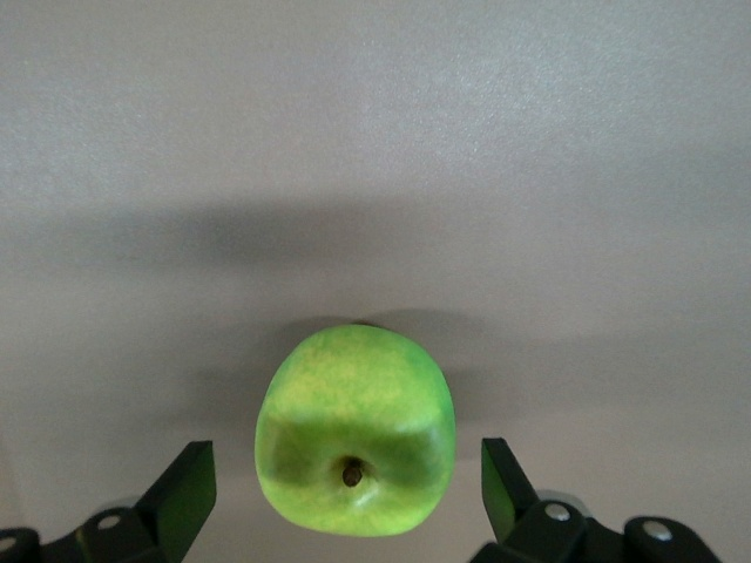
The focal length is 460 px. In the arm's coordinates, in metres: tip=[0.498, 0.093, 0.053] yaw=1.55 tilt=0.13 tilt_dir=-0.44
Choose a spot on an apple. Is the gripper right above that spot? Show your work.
Apple: pixel (353, 429)
Spot straight below the gripper: (348, 448)
Offset right in the image ≈ 0.004 m
Offset up in the image ≈ 0.014 m
Image right, in the arm's axes = (cos(yaw), sin(yaw)) = (cos(1.55), sin(1.55)) = (0.021, 1.000)
Image up, in the arm's axes = (-sin(yaw), cos(yaw)) = (-1.000, 0.021)
Move = offset right * image right + offset up * image up = 0.004 * (0.021, 1.000) + 0.014 * (-1.000, 0.021) = (-0.014, 0.004) m
New position = tip + move = (0.498, 0.093) + (-0.014, 0.004) = (0.484, 0.097) m
Length of the move = sqrt((-0.014)^2 + 0.004^2) = 0.015 m
Lined up (within 0.02 m)? 0.015 < 0.02, so yes
